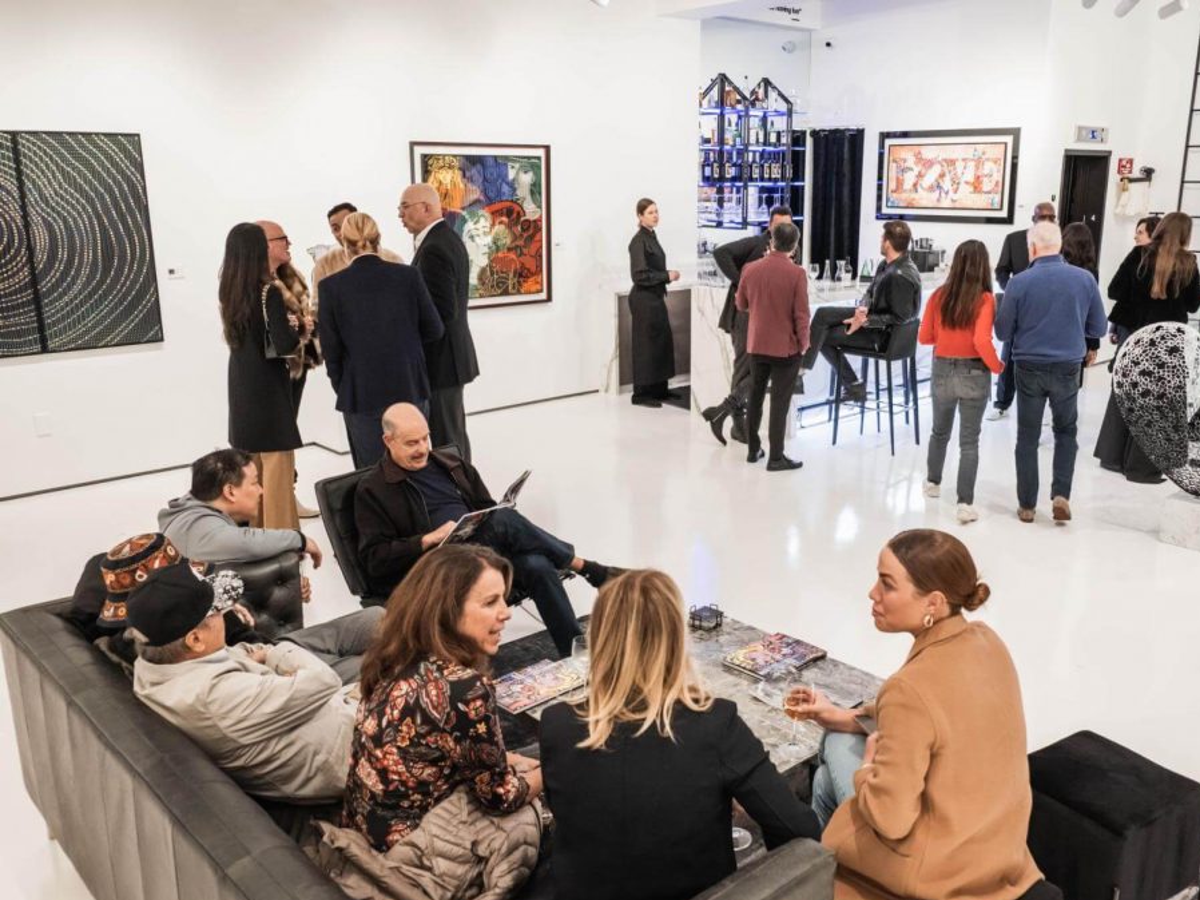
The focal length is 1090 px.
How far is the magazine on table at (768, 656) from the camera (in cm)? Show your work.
Opposite edges: (723, 662), (826, 653)
Actual size ≈ 30.5 cm
Size in pixels = sqrt((826 - 723)^2 + (662 - 653)^2) = 103 px
Depth = focal length * actual size / size in pixels = 1090 * 30.5 / 103 = 322.8 cm
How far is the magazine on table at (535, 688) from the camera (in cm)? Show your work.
Opposite edges: (496, 699), (587, 665)
Actual size ≈ 27.3 cm
Size in pixels = sqrt((587 - 496)^2 + (699 - 665)^2) = 97 px
Depth = focal length * actual size / size in pixels = 1090 * 27.3 / 97 = 306.8 cm
